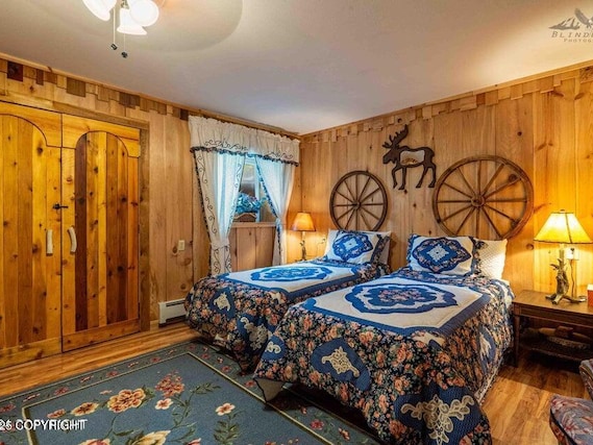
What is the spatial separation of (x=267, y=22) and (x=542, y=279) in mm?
2977

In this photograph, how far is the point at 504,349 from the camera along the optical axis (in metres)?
2.17

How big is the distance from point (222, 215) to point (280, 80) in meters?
1.64

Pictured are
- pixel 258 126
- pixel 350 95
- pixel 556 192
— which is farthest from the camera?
pixel 258 126

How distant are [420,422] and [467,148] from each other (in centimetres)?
260

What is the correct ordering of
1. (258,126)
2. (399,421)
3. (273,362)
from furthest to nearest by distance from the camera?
(258,126)
(273,362)
(399,421)

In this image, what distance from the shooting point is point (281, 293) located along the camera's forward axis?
2.38m

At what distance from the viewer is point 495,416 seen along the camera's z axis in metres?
1.75

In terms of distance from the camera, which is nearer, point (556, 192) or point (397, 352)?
point (397, 352)

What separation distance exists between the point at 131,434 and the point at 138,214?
2037 mm

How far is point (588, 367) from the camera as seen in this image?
120cm

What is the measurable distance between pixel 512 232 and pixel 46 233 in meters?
4.03

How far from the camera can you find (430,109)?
10.7ft

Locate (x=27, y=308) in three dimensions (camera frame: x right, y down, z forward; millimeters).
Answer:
(-2164, 697, 2566)

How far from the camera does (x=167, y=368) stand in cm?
236

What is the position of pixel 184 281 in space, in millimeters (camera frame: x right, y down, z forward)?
(-1233, 659, 3474)

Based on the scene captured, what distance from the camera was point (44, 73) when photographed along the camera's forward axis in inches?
103

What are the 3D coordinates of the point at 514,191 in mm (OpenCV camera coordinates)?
(1985, -285, 2755)

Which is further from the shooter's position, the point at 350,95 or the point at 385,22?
the point at 350,95

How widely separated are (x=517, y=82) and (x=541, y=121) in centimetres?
41

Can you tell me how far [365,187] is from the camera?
151 inches

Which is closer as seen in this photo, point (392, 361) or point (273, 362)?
point (392, 361)

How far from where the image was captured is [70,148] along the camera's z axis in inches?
107
